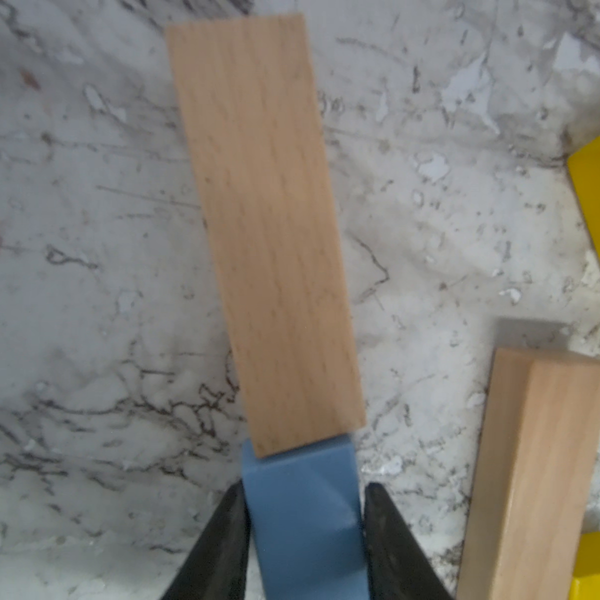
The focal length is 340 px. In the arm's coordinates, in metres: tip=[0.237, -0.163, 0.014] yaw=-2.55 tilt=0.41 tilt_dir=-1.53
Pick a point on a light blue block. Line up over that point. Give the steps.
Light blue block: pixel (297, 545)
Where the gripper would land: (299, 496)
Error right in the image ≈ -0.003 m
Error up in the image ≈ -0.003 m
Image right, in the arm's axes = (cos(yaw), sin(yaw)) = (cos(-2.55), sin(-2.55)) = (-0.830, -0.558)
Image up, in the arm's axes = (-sin(yaw), cos(yaw)) = (0.558, -0.830)
Move = error right × image right + error up × image up = -0.003 × (-0.830, -0.558) + (-0.003) × (0.558, -0.830) = (0.001, 0.004) m
Target = tip + move = (0.237, -0.163) + (0.001, 0.004) = (0.238, -0.159) m
Distance to move = √(0.001² + 0.004²) = 0.004 m
Lined up before moving (within 0.02 m)? 0.004 < 0.02, so yes
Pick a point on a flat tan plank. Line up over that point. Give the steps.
Flat tan plank: pixel (266, 234)
Where the gripper would land: (299, 496)
Error right in the image ≈ -0.009 m
Error up in the image ≈ 0.067 m
Image right, in the arm's axes = (cos(yaw), sin(yaw)) = (cos(-2.55), sin(-2.55)) = (-0.830, -0.558)
Image up, in the arm's axes = (-sin(yaw), cos(yaw)) = (0.558, -0.830)
Move = error right × image right + error up × image up = -0.009 × (-0.830, -0.558) + 0.067 × (0.558, -0.830) = (0.045, -0.051) m
Target = tip + move = (0.237, -0.163) + (0.045, -0.051) = (0.282, -0.214) m
Distance to move = √(0.045² + (-0.051)²) = 0.068 m
Lined up before moving (within 0.02 m)? 0.068 ≥ 0.02, so no
